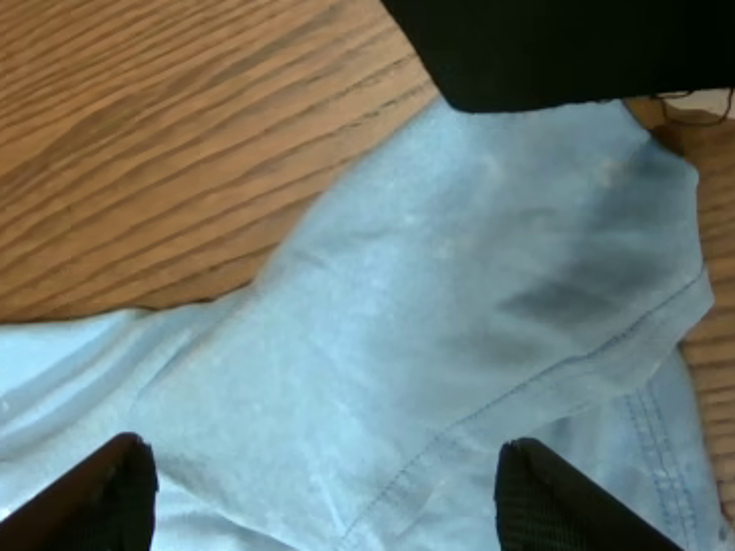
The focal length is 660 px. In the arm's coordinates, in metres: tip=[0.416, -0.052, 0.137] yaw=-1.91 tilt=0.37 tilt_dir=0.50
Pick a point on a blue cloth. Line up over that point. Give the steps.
Blue cloth: pixel (465, 313)
Where the gripper would land: (437, 263)
Error right in the image ≈ 0.010 m
Error up in the image ≈ -0.017 m
Image right, in the arm's axes = (cos(yaw), sin(yaw)) = (cos(-1.91), sin(-1.91)) = (-0.333, -0.943)
Image up, in the arm's axes = (-sin(yaw), cos(yaw)) = (0.943, -0.333)
Move = error right * image right + error up * image up = 0.010 * (-0.333, -0.943) + (-0.017) * (0.943, -0.333) = (-0.019, -0.004) m
Goal = tip + move = (0.416, -0.052) + (-0.019, -0.004) = (0.397, -0.056) m
Distance to move = sqrt((-0.019)^2 + (-0.004)^2) = 0.019 m
Lined up to begin with (within 0.02 m)? 0.019 < 0.02, so yes
